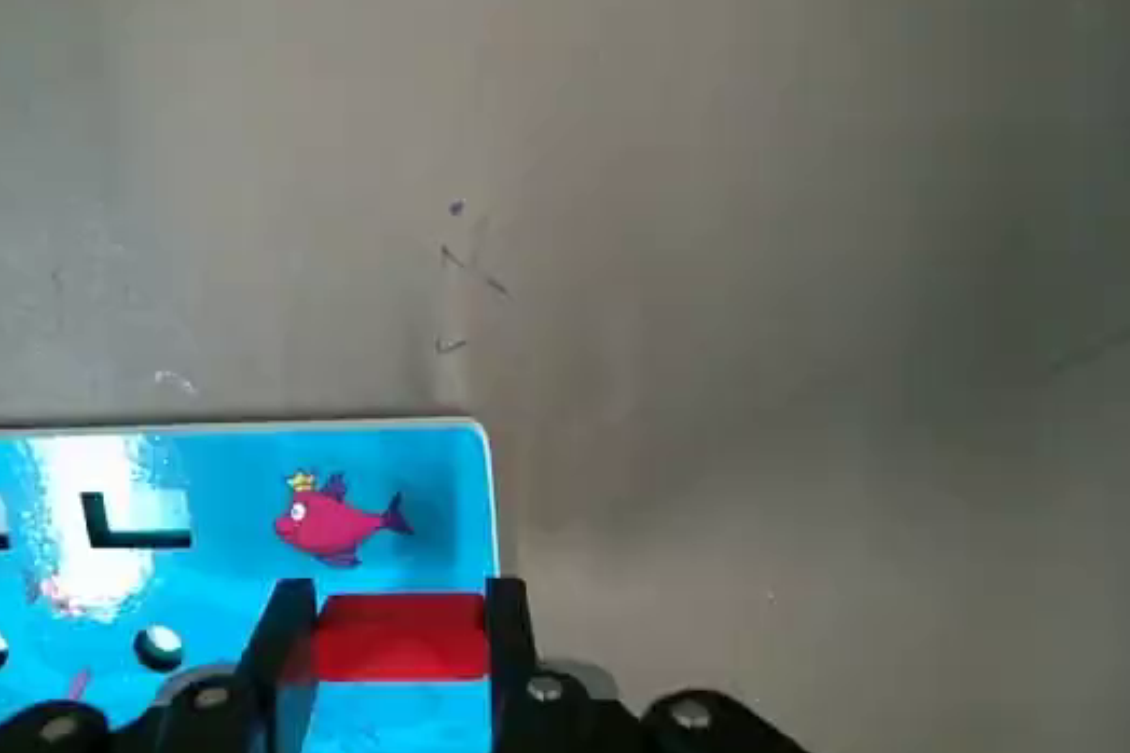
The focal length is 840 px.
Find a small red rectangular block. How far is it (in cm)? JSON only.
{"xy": [374, 637], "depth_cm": 15.0}
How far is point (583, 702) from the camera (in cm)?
10.5
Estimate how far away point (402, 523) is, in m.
0.181
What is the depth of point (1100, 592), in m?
0.171
